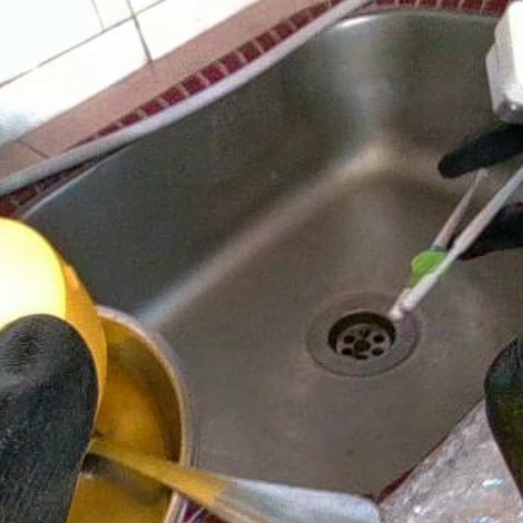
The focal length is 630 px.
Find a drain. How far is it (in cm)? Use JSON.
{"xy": [354, 338], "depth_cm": 48.1}
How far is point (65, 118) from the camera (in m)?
0.49
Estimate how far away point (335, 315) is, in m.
0.50
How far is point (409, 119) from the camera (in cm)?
55.6
